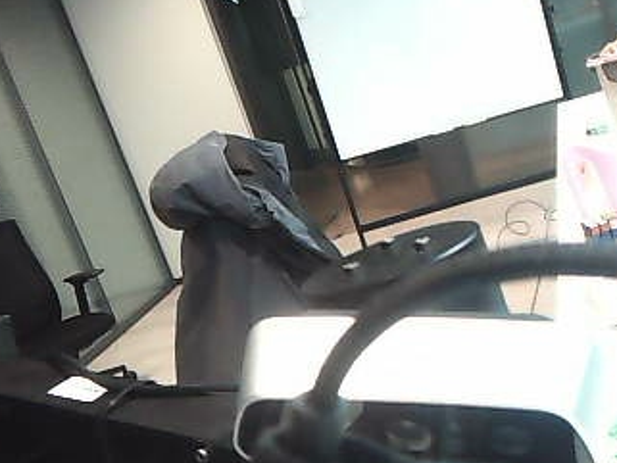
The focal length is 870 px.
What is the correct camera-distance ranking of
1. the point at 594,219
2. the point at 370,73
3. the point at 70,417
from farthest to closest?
the point at 370,73
the point at 594,219
the point at 70,417

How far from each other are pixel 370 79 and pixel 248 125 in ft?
4.811

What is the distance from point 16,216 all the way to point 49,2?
1.608 m

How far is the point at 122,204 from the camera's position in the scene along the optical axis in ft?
19.392

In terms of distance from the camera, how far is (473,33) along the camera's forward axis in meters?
4.295

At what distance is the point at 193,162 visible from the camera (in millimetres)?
1694

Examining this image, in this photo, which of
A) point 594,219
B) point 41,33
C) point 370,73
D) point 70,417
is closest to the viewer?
point 70,417

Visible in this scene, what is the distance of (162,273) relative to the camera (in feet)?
20.039

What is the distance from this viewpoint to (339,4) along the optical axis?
4.433 m

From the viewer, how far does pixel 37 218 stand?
5.099 m

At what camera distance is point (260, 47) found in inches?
227.67

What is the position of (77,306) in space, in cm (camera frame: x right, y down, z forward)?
(-131.1, 43.0, 512.1)

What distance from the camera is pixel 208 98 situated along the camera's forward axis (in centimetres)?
575.2

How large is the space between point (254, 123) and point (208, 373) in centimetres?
421.3

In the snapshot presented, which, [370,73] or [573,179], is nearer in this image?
[573,179]

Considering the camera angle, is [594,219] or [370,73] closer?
[594,219]

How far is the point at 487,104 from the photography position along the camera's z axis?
171.98 inches

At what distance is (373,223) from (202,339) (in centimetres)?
378.0

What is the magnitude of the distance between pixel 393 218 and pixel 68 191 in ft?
6.474

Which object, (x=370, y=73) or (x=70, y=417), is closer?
(x=70, y=417)

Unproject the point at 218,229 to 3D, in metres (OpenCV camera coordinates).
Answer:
(-0.170, -0.003, 1.675)

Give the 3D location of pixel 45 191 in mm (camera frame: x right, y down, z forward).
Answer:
(-1517, -232, 5228)

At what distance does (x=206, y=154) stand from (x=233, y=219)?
0.151 metres
